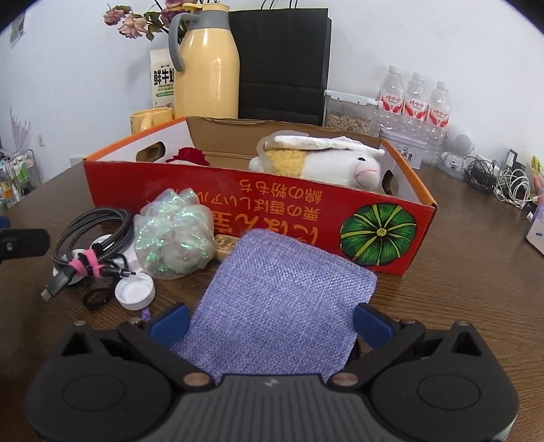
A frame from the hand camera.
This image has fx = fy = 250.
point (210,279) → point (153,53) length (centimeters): 61.9
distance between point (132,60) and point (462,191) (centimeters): 107.2
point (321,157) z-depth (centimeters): 20.5
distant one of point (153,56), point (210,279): point (153,56)
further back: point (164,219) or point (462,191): point (462,191)
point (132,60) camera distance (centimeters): 61.1
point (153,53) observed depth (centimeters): 44.1
